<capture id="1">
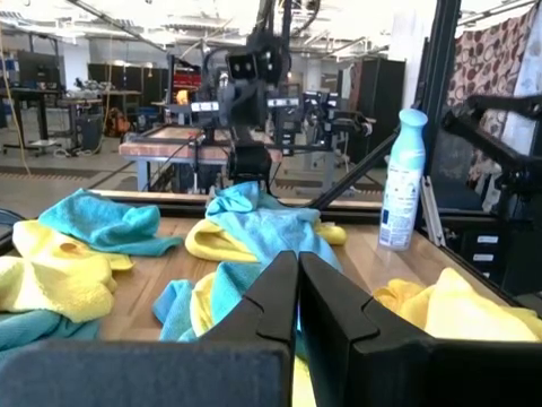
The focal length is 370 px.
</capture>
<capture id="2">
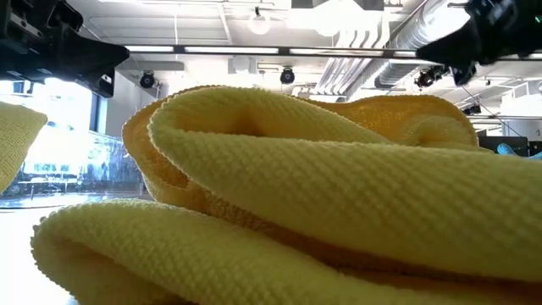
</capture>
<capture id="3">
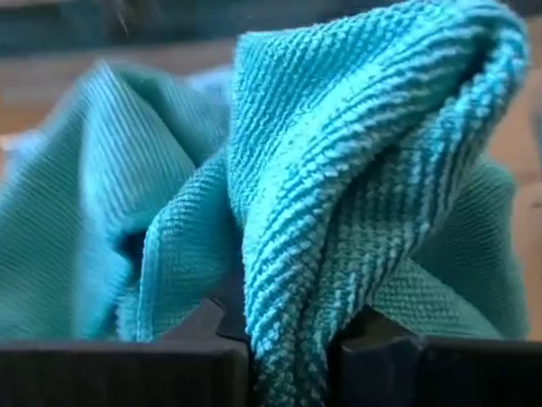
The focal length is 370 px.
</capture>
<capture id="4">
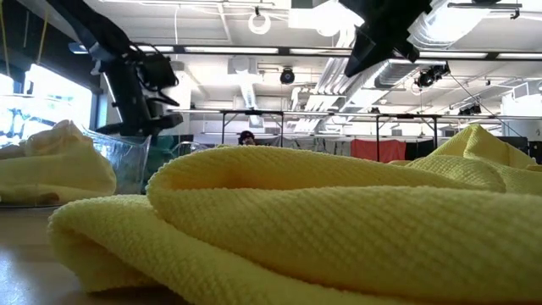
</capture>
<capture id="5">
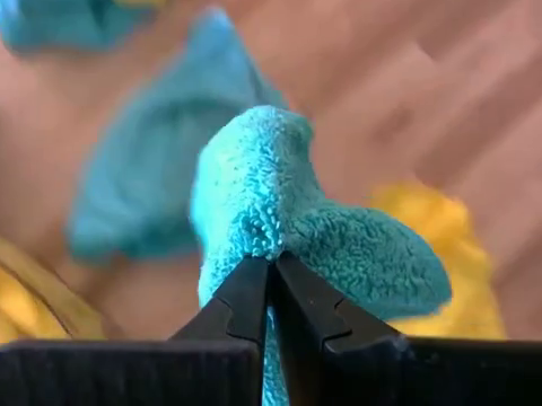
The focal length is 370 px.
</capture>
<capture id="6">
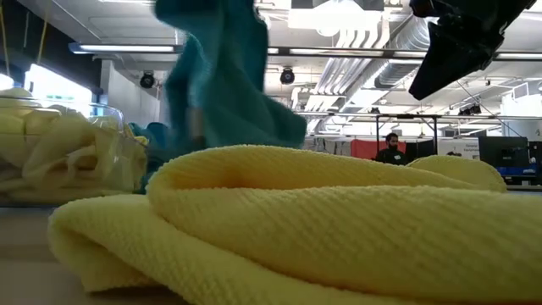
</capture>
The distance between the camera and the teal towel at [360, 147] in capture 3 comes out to 0.07 metres.
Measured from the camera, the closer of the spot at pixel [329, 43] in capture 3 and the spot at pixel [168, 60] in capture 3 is the spot at pixel [329, 43] in capture 3.
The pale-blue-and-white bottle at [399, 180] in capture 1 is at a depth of 0.63 metres.
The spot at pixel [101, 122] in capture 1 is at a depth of 5.42 metres.
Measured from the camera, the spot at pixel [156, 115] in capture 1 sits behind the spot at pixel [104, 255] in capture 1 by 4.78 metres.
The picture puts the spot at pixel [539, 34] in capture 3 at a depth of 0.22 metres.
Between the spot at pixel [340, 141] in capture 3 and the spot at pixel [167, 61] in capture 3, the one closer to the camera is the spot at pixel [340, 141] in capture 3.
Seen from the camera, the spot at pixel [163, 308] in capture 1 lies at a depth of 0.42 metres.
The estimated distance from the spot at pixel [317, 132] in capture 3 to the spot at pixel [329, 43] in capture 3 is 0.02 metres.
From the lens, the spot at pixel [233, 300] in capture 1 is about 0.30 metres away.
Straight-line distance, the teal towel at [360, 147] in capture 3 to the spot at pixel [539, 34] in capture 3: 0.22 metres.
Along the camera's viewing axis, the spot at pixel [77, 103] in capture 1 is 5.17 metres out.
